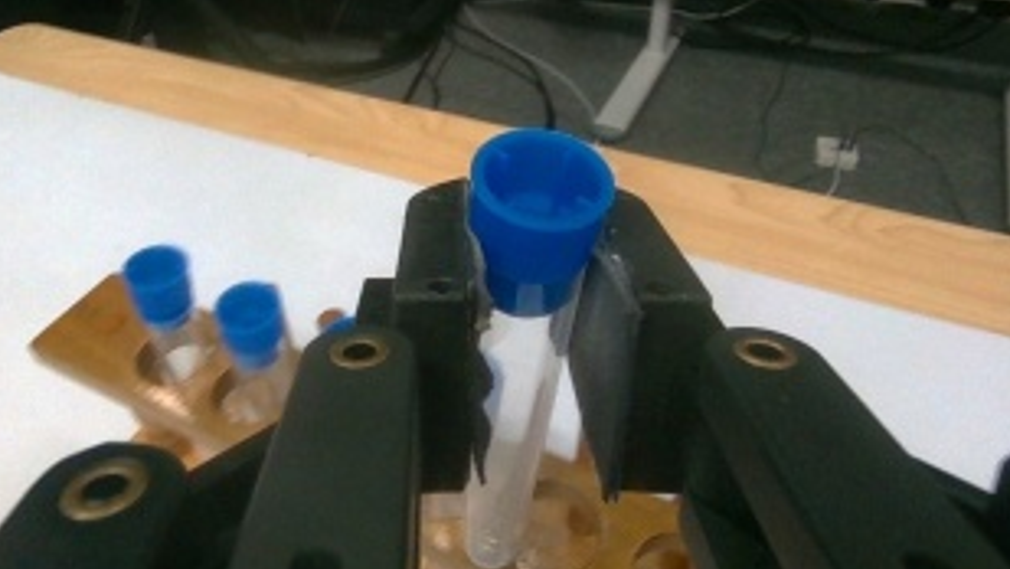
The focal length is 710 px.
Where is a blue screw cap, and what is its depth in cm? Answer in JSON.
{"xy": [250, 302], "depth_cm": 17.8}
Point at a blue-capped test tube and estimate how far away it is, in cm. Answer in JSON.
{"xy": [540, 174], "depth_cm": 8.0}
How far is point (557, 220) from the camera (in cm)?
7.6
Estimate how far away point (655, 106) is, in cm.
156.4
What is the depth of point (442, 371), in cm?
7.4
